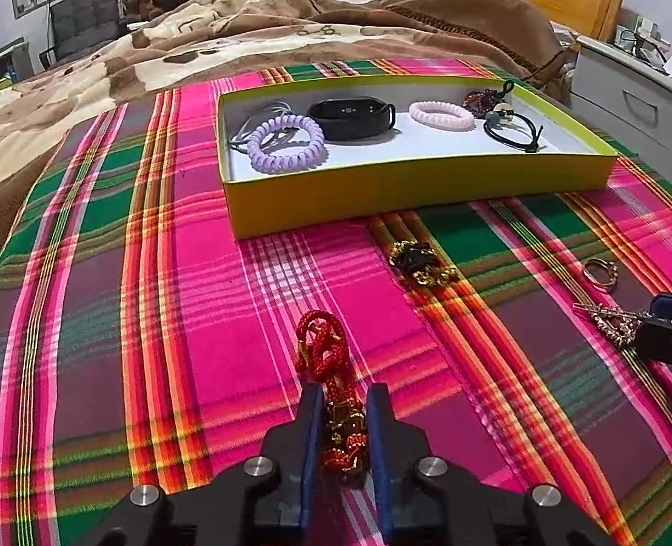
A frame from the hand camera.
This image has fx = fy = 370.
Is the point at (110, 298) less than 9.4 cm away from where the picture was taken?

No

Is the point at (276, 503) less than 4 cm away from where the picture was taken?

No

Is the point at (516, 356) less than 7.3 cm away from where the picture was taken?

No

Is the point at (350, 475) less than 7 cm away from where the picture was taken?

No

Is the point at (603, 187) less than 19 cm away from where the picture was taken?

No

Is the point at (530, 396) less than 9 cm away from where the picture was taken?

No

